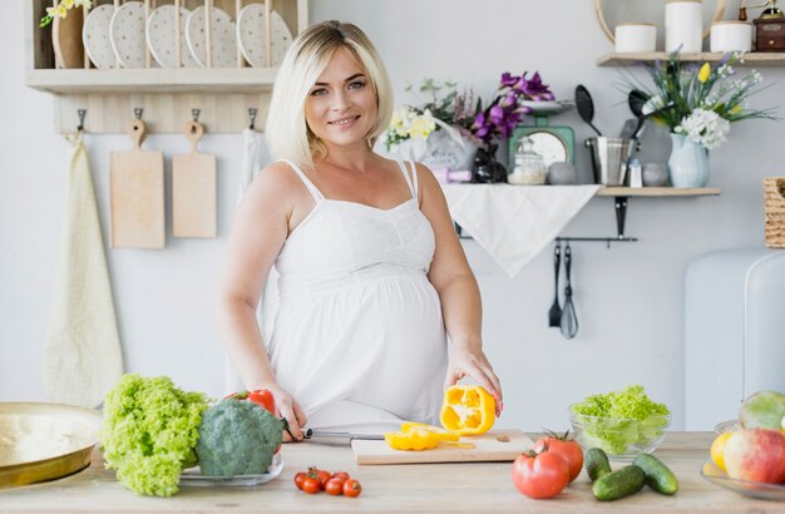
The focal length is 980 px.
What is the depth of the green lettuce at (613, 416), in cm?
156.7
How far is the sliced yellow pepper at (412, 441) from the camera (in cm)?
155.6
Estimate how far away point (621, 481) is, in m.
1.335
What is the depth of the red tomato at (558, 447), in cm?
137.8
